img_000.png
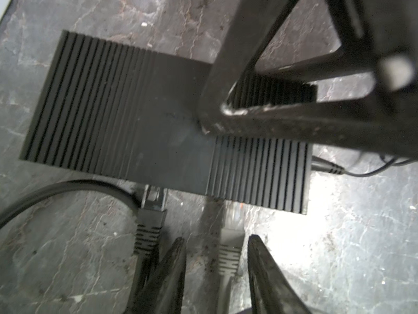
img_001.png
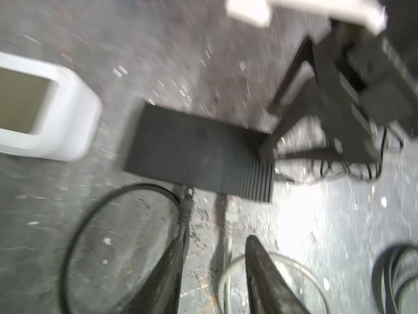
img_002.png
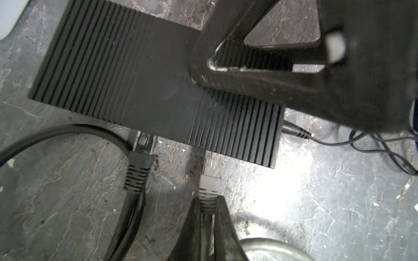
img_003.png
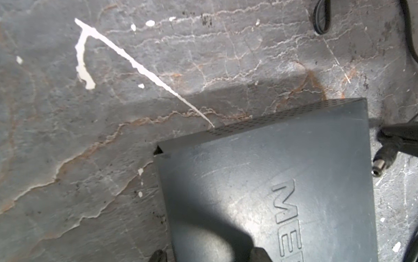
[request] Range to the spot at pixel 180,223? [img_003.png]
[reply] 85 mm
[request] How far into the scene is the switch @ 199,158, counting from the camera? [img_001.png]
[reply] 175 mm
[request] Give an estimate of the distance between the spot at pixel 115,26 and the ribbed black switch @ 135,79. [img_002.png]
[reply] 34 mm
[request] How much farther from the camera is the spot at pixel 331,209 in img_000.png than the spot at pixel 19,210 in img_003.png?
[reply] 23 mm
